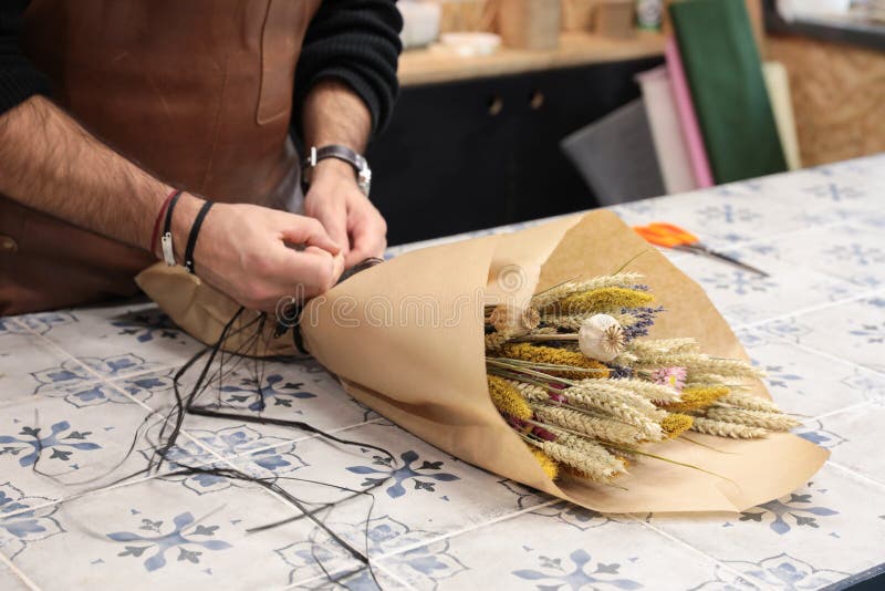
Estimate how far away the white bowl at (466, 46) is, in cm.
330.5
